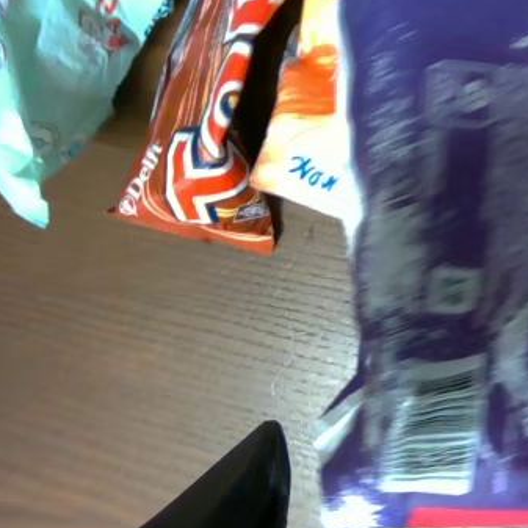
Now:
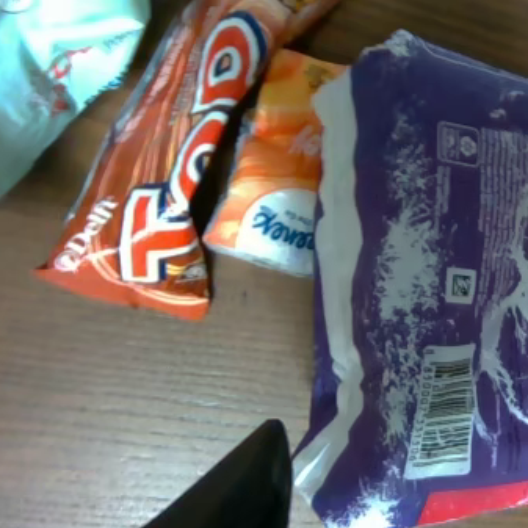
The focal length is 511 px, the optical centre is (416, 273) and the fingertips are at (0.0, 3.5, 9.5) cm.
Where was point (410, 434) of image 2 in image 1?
[383, 450]
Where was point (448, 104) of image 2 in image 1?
[454, 32]
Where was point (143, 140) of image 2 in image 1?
[189, 74]
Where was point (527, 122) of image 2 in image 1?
out of view
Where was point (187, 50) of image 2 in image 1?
out of view
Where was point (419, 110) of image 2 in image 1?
[408, 46]
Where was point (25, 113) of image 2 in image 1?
[80, 57]
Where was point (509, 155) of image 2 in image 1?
out of view
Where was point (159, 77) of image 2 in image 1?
out of view
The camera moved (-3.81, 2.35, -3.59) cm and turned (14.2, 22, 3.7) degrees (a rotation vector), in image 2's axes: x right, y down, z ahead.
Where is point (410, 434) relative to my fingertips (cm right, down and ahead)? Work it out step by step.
In image 1: (383, 450)
Lens distortion: small
With the camera's turn undone = (383, 450) rotated by (-14.2, -22, -3.7) degrees = (169, 651)
Disparity in x = 169 - 410 = -241 px
Pixels from centre = 169 - 416 = -247 px
Depth = (focal length * move right - pixels from centre * move ahead) / disparity = (511 * (-3.81) - (-247) * (-3.59)) / (-241) = (-1946.91 - 886.73) / (-241) = -2833.64 / (-241) = 11.8 cm
Right of the camera = (x - centre x) * depth / focal length = (410 - 416) * 11.8 / 511 = -0.1 cm
Down from the camera = (y - centre y) * depth / focal length = (434 - 273) * 11.8 / 511 = 3.7 cm
From the fingertips = (right, down, depth) - fingertips = (-0.1, 3.7, 11.8) - (0.0, 3.5, 9.5) = (-0.1, 0.2, 2.3) cm
If I closed now, would that point be between the fingertips? no
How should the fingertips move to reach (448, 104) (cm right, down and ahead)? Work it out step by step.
In image 1: (454, 32)
Lens distortion: small
With the camera's turn undone = (454, 32) rotated by (-14.2, -22, -3.7) degrees = (245, 171)
Disparity in x = 245 - 448 = -203 px
Pixels from centre = 245 - 416 = -171 px
Depth = (focal length * move right - pixels from centre * move ahead) / disparity = (511 * (-3.81) - (-171) * (-3.59)) / (-203) = (-1946.91 - 613.89) / (-203) = -2560.8 / (-203) = 12.6 cm
Right of the camera = (x - centre x) * depth / focal length = (448 - 416) * 12.6 / 511 = 0.8 cm
Down from the camera = (y - centre y) * depth / focal length = (104 - 273) * 12.6 / 511 = -4.2 cm
From the fingertips = (right, down, depth) - fingertips = (0.8, -4.2, 12.6) - (0.0, 3.5, 9.5) = (0.8, -7.7, 3.1) cm
If I closed now, would that point be between the fingertips? no
